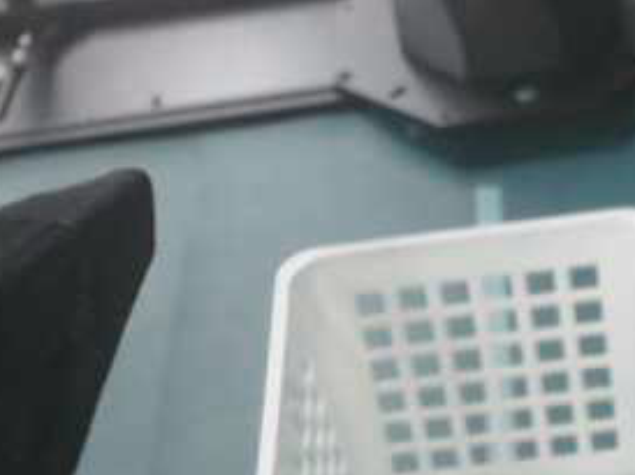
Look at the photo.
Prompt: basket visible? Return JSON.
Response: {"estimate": true}

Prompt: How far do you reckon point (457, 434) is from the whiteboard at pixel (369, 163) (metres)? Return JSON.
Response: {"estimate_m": null}

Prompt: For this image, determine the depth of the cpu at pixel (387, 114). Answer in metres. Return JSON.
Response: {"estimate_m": null}

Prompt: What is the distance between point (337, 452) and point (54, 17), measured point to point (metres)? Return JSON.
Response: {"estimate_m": 0.497}

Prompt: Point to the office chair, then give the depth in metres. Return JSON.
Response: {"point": null, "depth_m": null}

